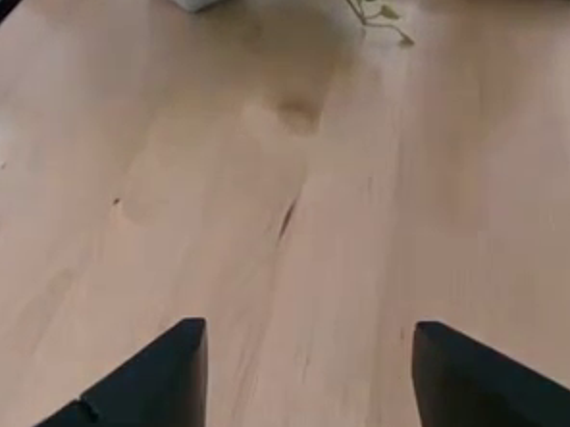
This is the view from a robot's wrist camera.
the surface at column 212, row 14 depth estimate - 44.1 centimeters
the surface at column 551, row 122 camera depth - 37.2 centimeters
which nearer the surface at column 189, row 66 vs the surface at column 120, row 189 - The surface at column 120, row 189
